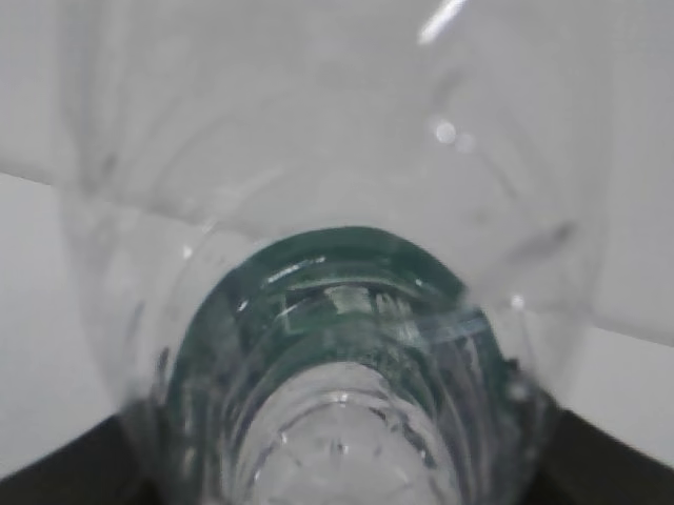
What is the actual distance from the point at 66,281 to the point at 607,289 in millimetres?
457

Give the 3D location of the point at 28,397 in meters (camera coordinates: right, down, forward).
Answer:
(-0.191, 0.101, 0.321)

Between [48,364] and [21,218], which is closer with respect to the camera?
[48,364]

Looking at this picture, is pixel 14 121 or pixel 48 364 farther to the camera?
pixel 14 121

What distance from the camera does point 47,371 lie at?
0.338m

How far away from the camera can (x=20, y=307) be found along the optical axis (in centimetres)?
38.0

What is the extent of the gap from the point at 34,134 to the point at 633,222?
54.7cm

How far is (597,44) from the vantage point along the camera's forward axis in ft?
1.201

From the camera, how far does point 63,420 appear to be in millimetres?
311

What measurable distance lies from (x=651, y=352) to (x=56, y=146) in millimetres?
568

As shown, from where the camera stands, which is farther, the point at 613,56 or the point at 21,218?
the point at 21,218

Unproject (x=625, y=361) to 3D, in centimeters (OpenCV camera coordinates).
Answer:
(22.9, 10.2, 41.9)

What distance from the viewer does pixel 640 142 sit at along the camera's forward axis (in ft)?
1.285

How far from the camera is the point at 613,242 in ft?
1.444

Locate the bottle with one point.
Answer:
[337,348]

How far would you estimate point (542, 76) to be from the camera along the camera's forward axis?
38.7 cm

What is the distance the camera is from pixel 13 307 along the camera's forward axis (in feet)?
1.244
